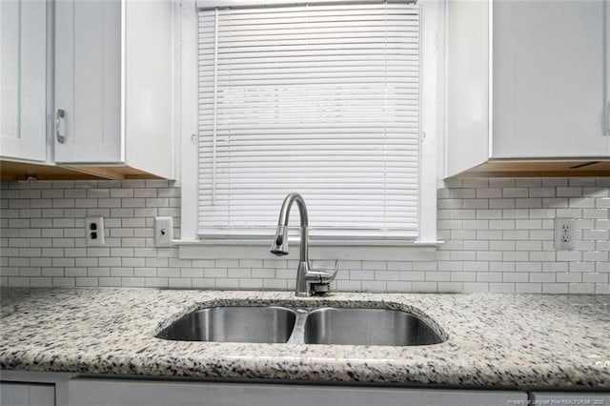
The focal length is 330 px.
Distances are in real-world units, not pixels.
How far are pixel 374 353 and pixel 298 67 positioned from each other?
1.11 meters

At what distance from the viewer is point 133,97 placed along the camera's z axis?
110 cm

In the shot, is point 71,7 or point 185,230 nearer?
point 71,7

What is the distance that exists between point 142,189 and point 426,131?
4.00 feet

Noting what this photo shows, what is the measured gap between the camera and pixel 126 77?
41.6 inches

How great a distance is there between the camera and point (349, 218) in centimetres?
136

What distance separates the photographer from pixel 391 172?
135cm

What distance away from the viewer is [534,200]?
132 cm

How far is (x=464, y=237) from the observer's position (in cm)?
134

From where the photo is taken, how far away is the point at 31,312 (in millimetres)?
1086

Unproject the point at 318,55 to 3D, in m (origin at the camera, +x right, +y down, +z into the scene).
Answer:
(0.06, -0.61, 1.37)

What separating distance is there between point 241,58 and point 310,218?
2.41 ft

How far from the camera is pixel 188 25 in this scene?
1.40 m

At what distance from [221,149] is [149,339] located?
2.61 ft

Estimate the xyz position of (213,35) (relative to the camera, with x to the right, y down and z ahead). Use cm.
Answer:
(-39, -71, 140)

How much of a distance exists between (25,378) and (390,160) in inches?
52.2

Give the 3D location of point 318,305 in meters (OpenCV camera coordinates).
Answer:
(0.05, 0.38, 1.23)

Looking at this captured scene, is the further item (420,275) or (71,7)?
(420,275)

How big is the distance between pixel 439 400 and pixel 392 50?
1231 millimetres

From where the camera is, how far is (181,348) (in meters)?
0.80
